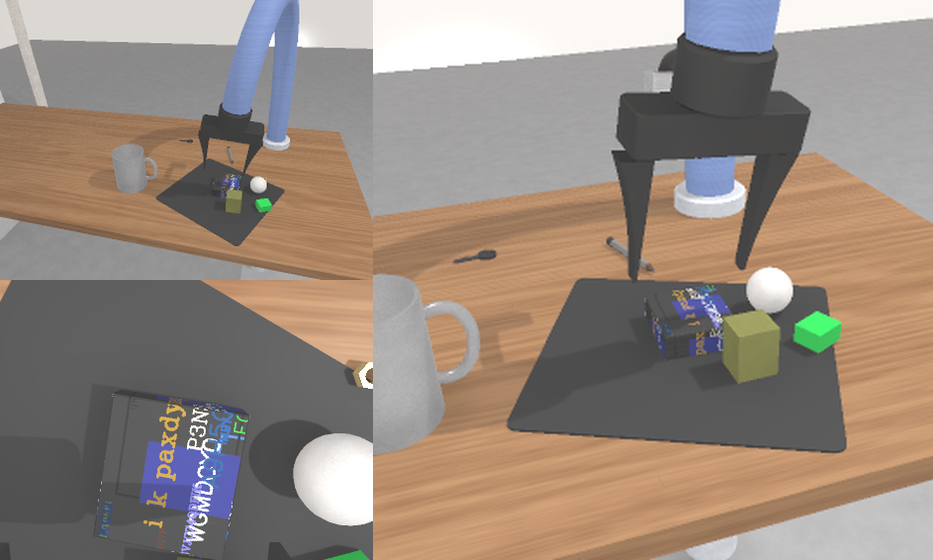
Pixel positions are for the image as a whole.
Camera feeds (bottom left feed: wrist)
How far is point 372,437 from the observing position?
0.20 m

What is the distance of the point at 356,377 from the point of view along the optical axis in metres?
0.19

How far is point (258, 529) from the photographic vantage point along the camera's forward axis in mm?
209

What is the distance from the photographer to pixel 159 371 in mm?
193

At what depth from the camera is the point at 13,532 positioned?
0.21 metres

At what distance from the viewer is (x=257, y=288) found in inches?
7.42

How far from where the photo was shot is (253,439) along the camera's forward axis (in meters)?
0.20
